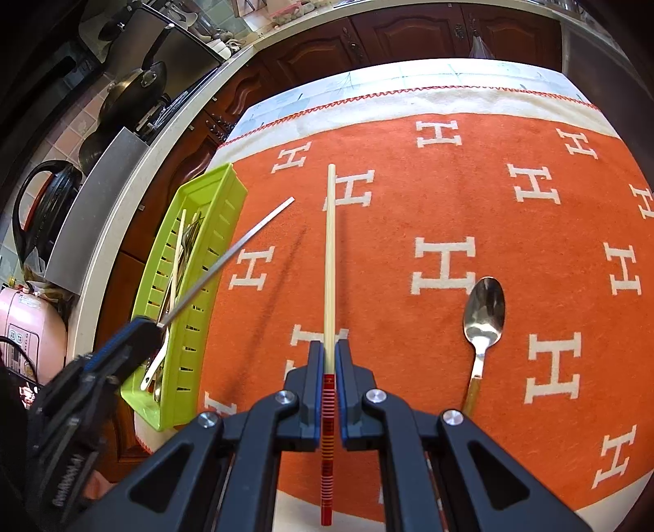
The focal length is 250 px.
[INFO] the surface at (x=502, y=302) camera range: 128 millimeters
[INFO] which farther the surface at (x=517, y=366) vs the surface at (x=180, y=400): the surface at (x=180, y=400)
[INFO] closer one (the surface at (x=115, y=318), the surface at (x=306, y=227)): the surface at (x=306, y=227)
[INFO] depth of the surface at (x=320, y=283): 198 millimeters
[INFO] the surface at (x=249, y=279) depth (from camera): 232 millimeters
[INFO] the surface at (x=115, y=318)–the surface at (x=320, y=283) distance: 408 millimeters
